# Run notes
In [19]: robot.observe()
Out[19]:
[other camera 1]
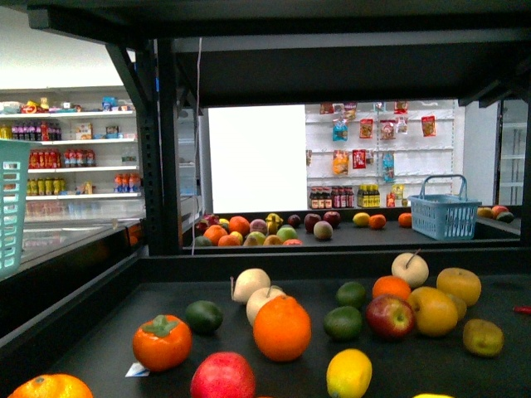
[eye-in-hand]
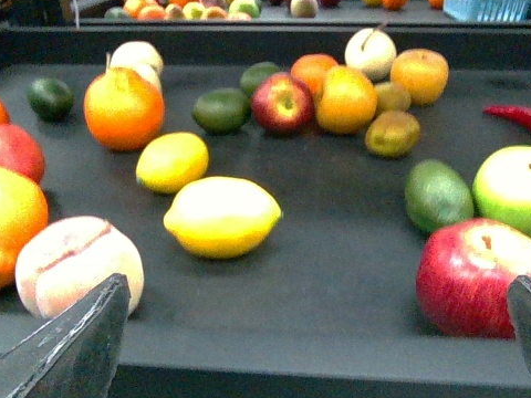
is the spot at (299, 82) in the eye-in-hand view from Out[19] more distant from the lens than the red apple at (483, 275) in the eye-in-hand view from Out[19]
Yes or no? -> Yes.
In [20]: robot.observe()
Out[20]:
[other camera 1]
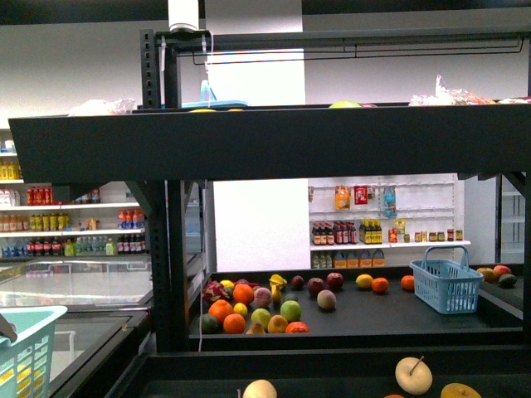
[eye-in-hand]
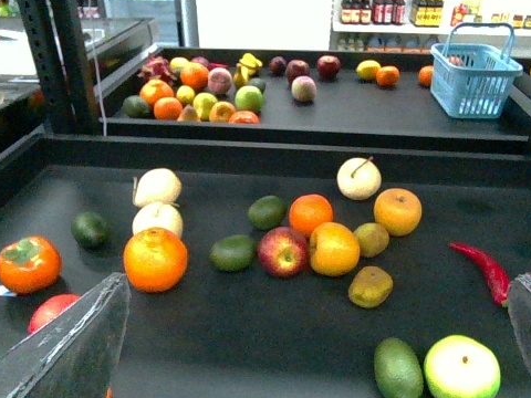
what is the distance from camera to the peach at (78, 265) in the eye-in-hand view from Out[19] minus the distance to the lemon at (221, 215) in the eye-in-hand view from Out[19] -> -8.2 centimetres.
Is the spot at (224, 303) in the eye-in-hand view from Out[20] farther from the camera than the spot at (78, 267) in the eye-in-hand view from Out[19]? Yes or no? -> Yes.
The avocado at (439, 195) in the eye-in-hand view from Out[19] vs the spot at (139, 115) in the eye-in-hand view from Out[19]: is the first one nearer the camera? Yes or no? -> Yes.
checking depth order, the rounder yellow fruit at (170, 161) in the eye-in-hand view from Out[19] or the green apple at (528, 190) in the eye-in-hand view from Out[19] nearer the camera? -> The green apple.
